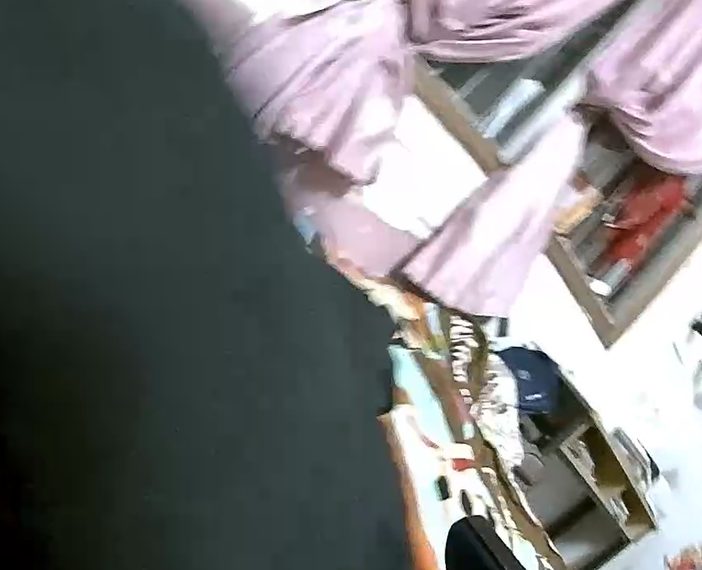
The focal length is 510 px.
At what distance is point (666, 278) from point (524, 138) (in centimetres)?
87.7

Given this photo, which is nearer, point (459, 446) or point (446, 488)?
point (446, 488)

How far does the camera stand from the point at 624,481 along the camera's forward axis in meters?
1.604

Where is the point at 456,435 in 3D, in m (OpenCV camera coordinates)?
(0.192, 0.255, 0.852)

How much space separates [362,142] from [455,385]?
624mm

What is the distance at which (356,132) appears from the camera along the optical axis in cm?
122.7

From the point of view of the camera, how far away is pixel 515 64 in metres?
1.421

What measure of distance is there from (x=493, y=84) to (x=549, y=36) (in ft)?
0.837

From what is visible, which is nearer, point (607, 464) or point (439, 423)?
point (439, 423)

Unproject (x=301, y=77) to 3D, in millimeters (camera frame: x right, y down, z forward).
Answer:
(-92, -488, 1116)

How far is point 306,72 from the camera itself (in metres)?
1.115

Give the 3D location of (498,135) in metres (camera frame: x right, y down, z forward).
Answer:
(0.472, -0.470, 1.486)

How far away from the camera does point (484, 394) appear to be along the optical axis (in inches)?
49.91

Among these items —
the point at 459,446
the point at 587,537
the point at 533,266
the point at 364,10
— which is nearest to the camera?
the point at 459,446

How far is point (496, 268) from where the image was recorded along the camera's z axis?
1448 mm

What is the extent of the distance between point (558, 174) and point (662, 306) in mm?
837

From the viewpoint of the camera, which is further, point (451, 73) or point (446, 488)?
point (451, 73)

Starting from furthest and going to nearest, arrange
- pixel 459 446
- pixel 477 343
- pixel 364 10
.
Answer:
1. pixel 477 343
2. pixel 364 10
3. pixel 459 446

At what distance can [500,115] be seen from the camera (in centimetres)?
148.5

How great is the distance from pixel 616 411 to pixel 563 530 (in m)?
0.730

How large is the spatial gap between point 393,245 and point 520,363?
0.540m

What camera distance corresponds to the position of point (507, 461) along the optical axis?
1.202m

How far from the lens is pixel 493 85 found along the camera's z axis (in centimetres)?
143.6
